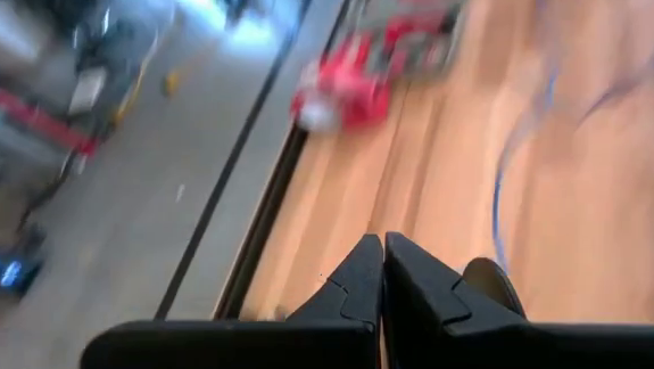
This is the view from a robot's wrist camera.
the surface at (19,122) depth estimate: 9.6 feet
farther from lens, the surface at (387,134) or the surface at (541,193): the surface at (387,134)
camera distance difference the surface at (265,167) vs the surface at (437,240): 5.0 feet
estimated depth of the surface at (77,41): 11.6 feet
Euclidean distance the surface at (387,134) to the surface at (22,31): 13.2 feet
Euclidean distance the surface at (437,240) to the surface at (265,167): 5.2 feet
